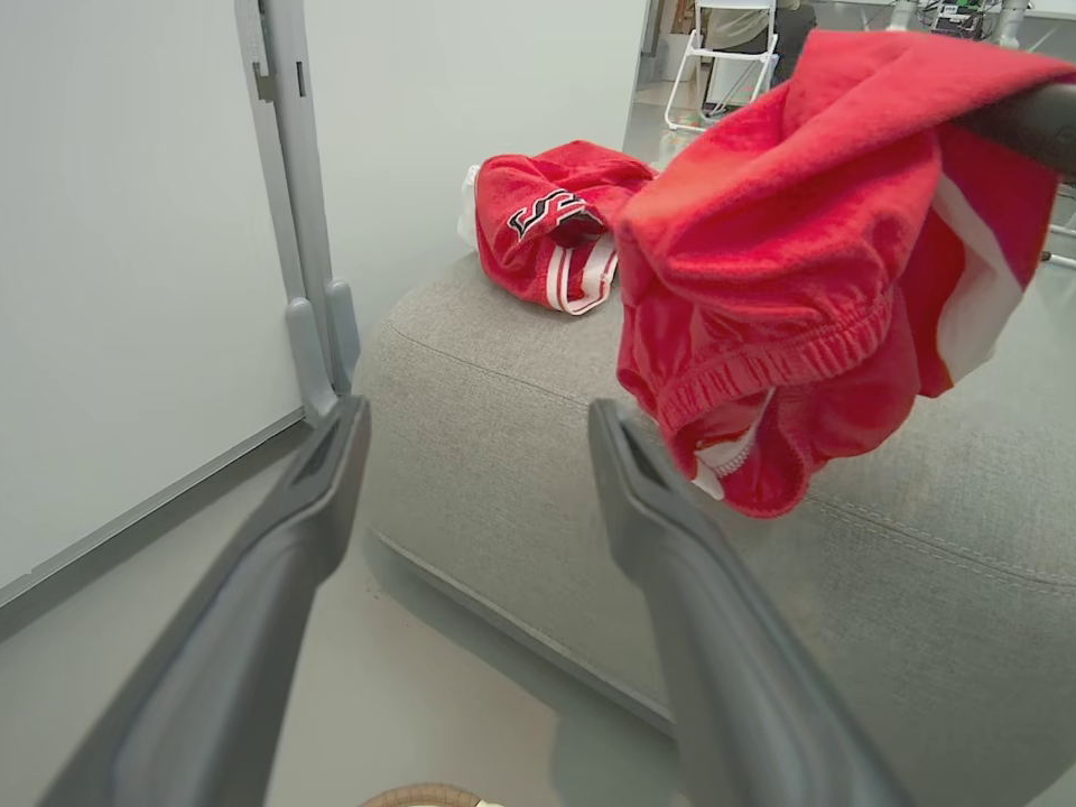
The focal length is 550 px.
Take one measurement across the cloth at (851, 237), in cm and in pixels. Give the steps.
Real span ≈ 12.6 cm
Edge pixels: (738, 111), (970, 370)
Span in pixels = sqrt((970 - 738)^2 + (370 - 111)^2) = 348 px
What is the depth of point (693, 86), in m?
3.381
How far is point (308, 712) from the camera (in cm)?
50.7
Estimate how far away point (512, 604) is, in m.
0.459
